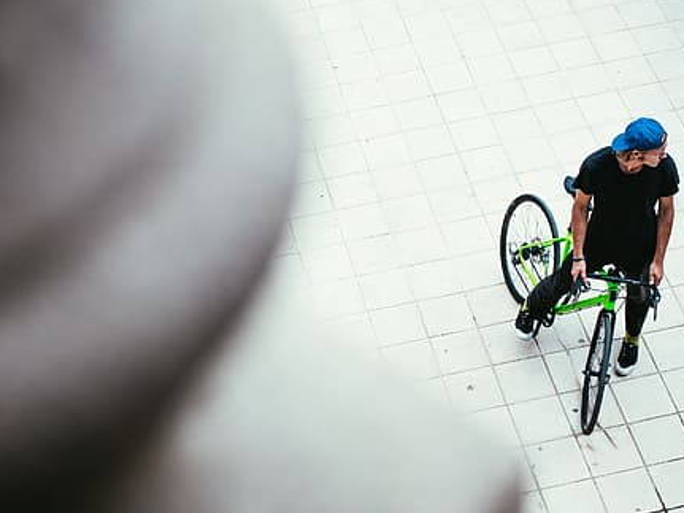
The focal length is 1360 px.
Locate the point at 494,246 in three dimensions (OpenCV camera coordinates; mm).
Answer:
(852, -53, 7695)

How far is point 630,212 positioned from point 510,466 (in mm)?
5197

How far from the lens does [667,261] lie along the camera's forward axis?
25.1 ft

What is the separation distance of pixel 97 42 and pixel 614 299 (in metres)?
6.09

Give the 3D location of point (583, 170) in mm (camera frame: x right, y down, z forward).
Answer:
(1113, -395, 6367)

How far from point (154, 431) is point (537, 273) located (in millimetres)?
6407

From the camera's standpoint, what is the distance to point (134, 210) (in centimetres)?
86

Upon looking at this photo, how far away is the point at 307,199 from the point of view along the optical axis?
318 inches

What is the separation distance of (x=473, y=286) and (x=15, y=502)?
673 centimetres

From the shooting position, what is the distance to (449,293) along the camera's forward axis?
7.53m

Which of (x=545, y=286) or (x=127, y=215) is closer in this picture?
(x=127, y=215)

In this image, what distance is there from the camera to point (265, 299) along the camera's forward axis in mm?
1318

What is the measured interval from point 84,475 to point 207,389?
244mm

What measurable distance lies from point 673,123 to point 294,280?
100 inches

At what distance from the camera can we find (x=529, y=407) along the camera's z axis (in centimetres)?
707

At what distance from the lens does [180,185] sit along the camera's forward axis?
2.86 ft

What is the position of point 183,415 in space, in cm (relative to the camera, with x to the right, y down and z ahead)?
(-13, 13, 113)

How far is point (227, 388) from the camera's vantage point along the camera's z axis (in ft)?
4.42

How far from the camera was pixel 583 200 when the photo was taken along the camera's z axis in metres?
6.43
